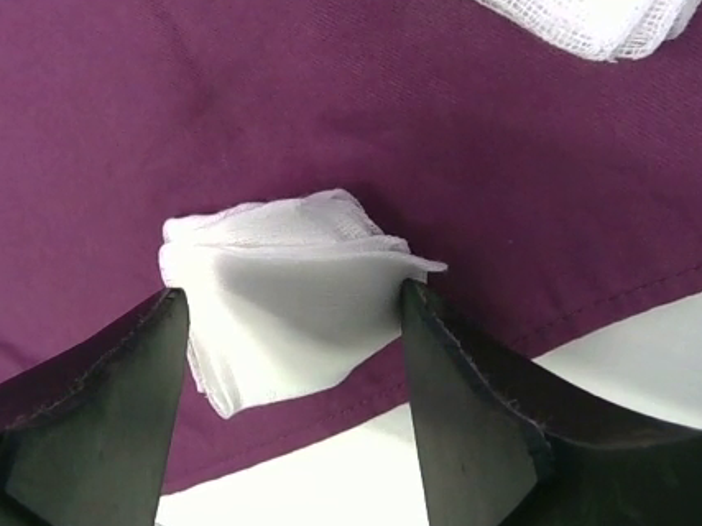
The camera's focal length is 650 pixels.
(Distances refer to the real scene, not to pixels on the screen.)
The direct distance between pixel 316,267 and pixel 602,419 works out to 7.8 centimetres.
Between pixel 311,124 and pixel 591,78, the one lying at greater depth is pixel 311,124.
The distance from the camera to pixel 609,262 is 13.2 centimetres.
